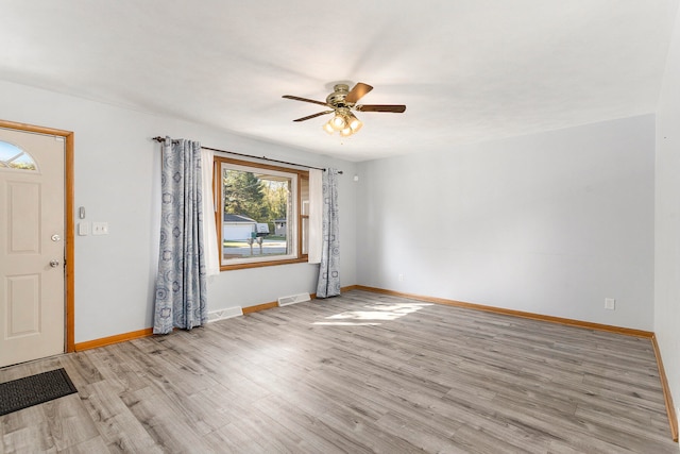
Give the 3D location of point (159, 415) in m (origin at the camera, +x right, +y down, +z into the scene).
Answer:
(-1.20, 1.26, 2.24)

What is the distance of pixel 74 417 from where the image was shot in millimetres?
2229

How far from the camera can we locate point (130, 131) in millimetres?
3701

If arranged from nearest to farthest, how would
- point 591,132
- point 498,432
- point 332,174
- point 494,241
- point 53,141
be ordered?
1. point 498,432
2. point 53,141
3. point 591,132
4. point 494,241
5. point 332,174

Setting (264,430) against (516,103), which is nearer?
(264,430)

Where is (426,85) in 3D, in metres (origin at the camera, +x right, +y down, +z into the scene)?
(0.78, -1.27, 3.00)

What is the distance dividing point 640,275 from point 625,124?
5.76 feet

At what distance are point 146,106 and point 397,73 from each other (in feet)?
8.82

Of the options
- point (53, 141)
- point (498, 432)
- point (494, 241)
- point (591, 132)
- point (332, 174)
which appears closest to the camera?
point (498, 432)

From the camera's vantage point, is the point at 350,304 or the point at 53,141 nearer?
the point at 53,141

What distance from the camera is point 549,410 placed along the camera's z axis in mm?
2299

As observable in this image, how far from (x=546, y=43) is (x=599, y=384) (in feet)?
8.67

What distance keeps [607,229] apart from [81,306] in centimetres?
590

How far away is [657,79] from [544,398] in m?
2.85

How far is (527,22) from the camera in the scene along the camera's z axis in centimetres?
208

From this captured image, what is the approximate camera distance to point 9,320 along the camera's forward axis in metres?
3.01

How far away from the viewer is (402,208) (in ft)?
19.5

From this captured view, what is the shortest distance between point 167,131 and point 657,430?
16.6 ft

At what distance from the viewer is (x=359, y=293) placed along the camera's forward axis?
614cm

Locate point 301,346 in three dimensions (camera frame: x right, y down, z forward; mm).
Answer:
(-410, 1257, 3535)

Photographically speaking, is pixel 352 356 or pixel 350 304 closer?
pixel 352 356

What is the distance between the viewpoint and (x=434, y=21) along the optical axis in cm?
207

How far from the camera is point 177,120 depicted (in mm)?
4062
